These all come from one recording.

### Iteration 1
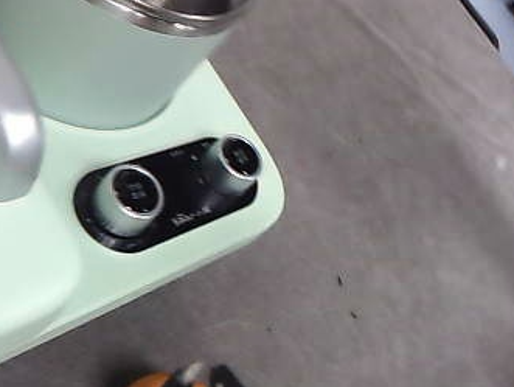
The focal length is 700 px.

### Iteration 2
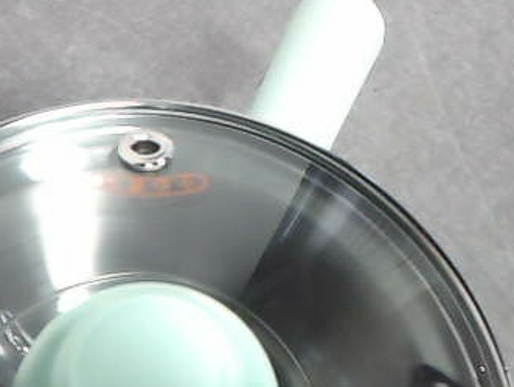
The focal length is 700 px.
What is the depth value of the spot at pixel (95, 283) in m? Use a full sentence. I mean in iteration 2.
The spot at pixel (95, 283) is at a depth of 0.172 meters.

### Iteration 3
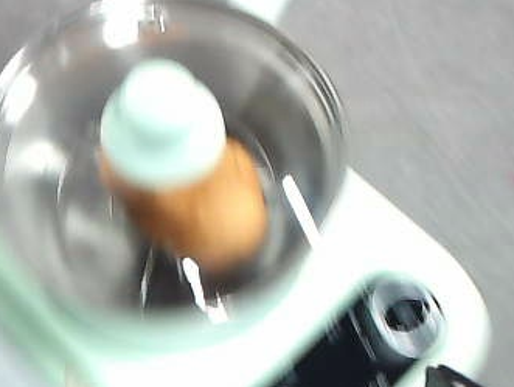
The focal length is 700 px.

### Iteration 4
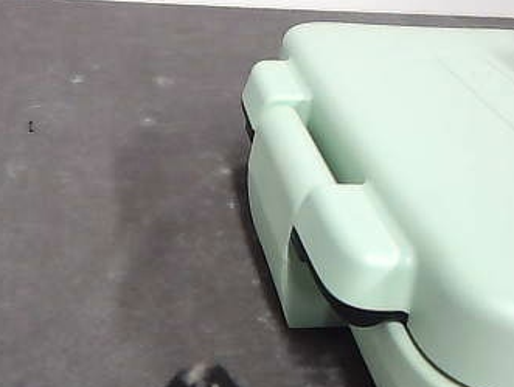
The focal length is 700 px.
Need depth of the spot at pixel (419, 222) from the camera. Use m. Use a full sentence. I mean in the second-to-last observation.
The spot at pixel (419, 222) sits 0.454 meters from the camera.
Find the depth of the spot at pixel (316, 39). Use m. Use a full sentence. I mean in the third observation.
The spot at pixel (316, 39) sits 0.503 meters from the camera.

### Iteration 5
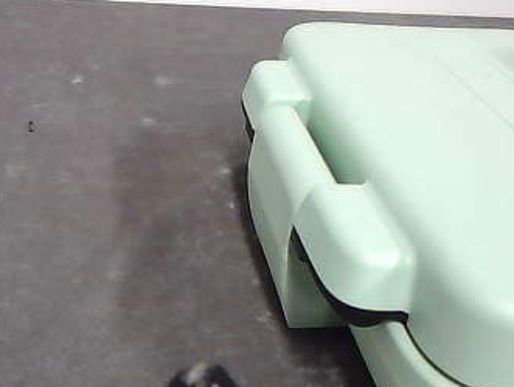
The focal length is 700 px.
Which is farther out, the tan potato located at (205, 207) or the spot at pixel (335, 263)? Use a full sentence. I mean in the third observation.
For the tan potato located at (205, 207) versus the spot at pixel (335, 263), the deeper object is the spot at pixel (335, 263).
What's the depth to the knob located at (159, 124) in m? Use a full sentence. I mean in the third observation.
The knob located at (159, 124) appears at a camera distance of 0.264 meters.
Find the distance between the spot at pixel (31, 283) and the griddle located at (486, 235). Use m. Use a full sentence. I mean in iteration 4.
The vector from the spot at pixel (31, 283) to the griddle located at (486, 235) has a length of 0.191 meters.
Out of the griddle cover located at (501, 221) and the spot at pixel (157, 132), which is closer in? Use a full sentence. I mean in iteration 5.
Comparing how far the griddle cover located at (501, 221) and the spot at pixel (157, 132) are from the camera, the nearer is the griddle cover located at (501, 221).
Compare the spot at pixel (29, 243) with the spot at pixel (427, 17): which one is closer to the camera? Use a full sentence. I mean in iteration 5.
Depth-wise, of the spot at pixel (29, 243) and the spot at pixel (427, 17), the nearer is the spot at pixel (29, 243).
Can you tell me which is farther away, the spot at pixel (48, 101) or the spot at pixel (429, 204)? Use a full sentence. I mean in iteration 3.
Of the spot at pixel (48, 101) and the spot at pixel (429, 204), the more distant from the viewpoint is the spot at pixel (429, 204).
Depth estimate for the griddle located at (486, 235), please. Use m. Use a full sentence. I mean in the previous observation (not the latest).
The distance between the lens and the griddle located at (486, 235) is 0.229 meters.
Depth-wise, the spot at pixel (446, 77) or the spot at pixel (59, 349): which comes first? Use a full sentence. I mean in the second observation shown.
From the camera's viewpoint, the closer of the spot at pixel (446, 77) and the spot at pixel (59, 349) is the spot at pixel (59, 349).
